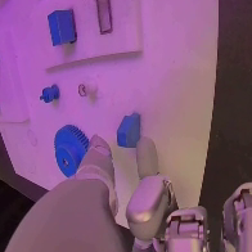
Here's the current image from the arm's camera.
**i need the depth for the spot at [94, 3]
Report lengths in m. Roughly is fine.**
0.13 metres

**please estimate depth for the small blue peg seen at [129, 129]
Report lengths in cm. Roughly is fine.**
14 centimetres

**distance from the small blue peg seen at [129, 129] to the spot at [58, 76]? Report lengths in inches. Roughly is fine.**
4 inches

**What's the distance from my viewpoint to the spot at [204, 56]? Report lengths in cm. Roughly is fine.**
11 centimetres

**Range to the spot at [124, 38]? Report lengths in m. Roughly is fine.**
0.13 metres

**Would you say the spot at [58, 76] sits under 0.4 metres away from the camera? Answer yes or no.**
Yes

